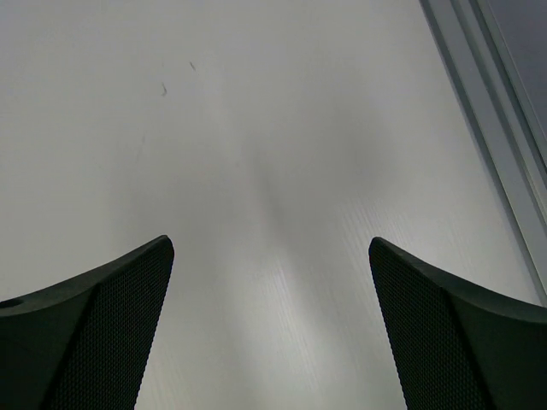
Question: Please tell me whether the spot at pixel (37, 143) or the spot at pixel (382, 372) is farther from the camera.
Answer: spot at pixel (37, 143)

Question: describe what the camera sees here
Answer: Two dark textured gripper fingers are over a mostly bare, pale surface with a few small marks, and a grey rail runs down the right side.

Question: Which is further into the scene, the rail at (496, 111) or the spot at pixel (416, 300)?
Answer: rail at (496, 111)

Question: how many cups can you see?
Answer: There are no cups in view.

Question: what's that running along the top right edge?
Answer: a grey metal rail

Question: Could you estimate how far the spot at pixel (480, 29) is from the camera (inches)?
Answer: 13.7

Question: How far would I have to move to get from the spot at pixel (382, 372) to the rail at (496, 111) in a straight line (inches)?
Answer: 11.4

